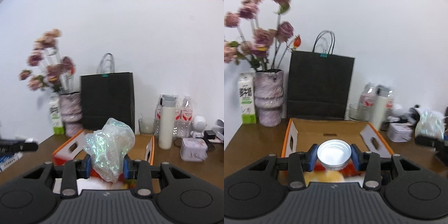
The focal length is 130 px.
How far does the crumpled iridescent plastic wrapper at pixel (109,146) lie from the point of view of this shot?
The distance between the lens and the crumpled iridescent plastic wrapper at pixel (109,146) is 11.3 cm.
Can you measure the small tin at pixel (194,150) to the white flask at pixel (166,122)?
Straight-line distance, the small tin at pixel (194,150) to the white flask at pixel (166,122): 15.8 cm.
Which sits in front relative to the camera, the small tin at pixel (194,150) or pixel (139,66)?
Of the small tin at pixel (194,150) and pixel (139,66), the one in front from the camera's view is the small tin at pixel (194,150).
